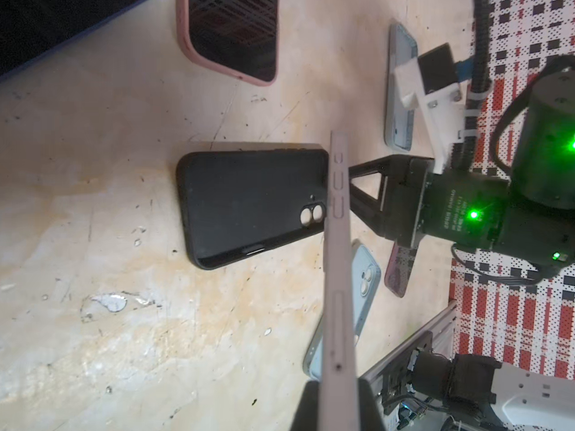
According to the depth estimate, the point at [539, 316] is 0.596m from the camera.
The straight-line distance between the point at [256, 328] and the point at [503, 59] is 0.785m.
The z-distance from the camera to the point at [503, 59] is 0.650m.
